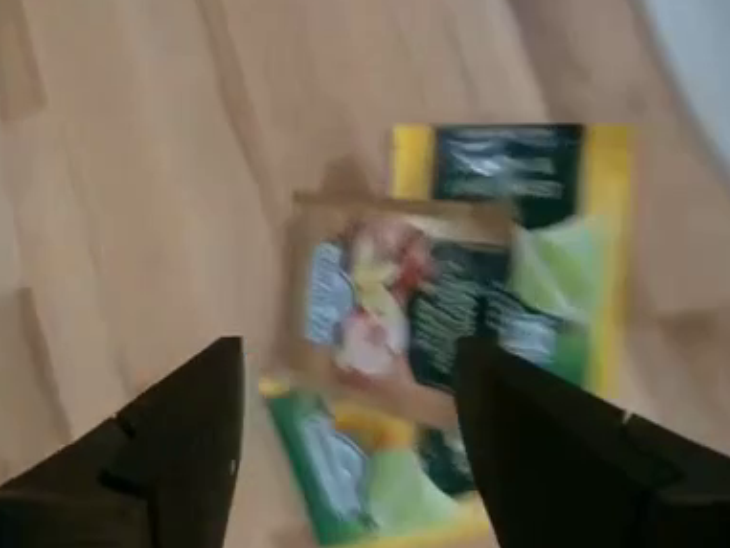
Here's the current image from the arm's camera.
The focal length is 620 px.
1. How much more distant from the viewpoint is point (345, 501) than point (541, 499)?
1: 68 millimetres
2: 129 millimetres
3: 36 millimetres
2
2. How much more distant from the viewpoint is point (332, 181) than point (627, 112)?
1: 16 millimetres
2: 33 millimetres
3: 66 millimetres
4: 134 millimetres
2
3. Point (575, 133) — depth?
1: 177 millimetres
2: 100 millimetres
1
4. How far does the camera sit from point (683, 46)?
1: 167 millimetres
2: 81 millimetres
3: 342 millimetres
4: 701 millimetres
1
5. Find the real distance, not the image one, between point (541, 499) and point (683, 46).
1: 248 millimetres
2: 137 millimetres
2
